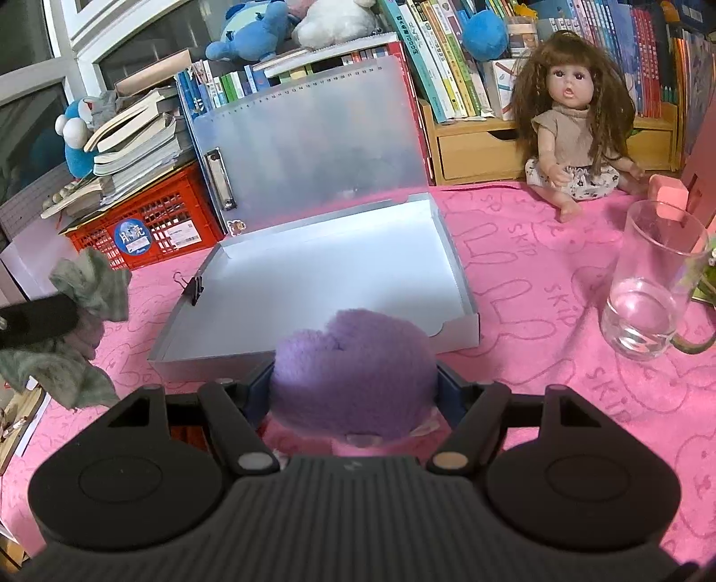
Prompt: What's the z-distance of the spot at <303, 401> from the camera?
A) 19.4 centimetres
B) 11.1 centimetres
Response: B) 11.1 centimetres

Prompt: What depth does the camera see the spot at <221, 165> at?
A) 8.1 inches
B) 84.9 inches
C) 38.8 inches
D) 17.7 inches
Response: D) 17.7 inches

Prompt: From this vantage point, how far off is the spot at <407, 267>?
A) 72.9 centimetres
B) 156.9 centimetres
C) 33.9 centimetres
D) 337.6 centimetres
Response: C) 33.9 centimetres

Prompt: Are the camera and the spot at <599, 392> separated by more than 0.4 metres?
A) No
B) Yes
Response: A) No

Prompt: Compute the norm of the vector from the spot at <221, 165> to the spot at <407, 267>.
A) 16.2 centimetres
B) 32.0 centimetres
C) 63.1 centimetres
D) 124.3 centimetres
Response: B) 32.0 centimetres

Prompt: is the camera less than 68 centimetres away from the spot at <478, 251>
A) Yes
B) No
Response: A) Yes

